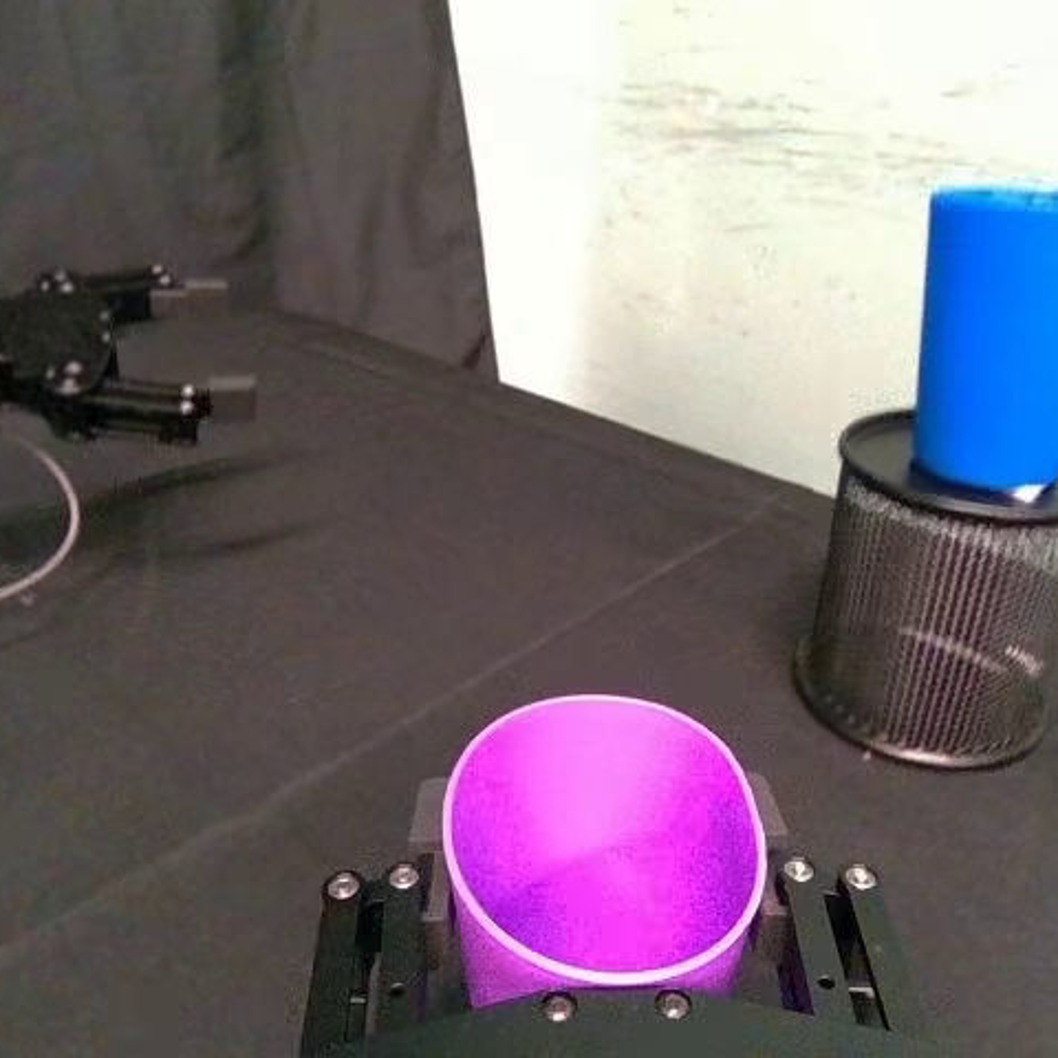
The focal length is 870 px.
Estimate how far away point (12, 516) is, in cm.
45.9
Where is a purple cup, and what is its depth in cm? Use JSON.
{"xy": [602, 825], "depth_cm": 17.3}
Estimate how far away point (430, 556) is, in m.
0.421
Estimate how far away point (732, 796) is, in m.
0.154
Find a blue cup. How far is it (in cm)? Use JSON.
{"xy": [1039, 274], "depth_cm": 22.8}
